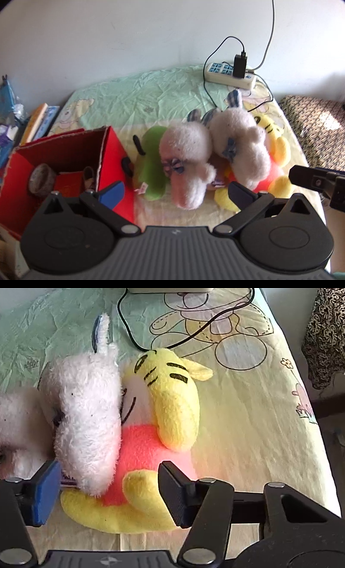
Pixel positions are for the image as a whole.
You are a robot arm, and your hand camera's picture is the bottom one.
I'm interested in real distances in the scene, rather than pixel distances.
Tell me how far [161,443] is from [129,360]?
0.211 metres

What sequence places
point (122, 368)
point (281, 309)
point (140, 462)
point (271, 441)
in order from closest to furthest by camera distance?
point (140, 462) < point (271, 441) < point (122, 368) < point (281, 309)

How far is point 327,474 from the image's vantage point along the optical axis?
28.0 centimetres

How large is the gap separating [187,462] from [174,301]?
1.021 feet

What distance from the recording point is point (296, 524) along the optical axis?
7.2 cm

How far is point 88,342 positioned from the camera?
47.0cm

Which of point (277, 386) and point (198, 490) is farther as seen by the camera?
point (277, 386)

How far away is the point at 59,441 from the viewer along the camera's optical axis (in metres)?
0.208

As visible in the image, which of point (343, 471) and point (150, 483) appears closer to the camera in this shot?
point (150, 483)

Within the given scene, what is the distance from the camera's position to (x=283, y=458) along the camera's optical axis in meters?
0.295

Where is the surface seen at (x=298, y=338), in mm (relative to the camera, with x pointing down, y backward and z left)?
(-233, -808, -363)

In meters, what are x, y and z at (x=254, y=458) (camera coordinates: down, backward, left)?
(0.031, -0.303, -0.082)

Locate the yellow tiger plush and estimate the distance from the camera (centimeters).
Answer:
(151, 435), 25.0 centimeters

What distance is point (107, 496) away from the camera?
24.6 centimetres

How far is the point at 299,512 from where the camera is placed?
0.274 feet

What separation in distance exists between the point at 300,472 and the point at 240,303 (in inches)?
10.41

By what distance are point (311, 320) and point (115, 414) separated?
61.2 centimetres

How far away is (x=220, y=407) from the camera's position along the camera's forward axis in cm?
34.6
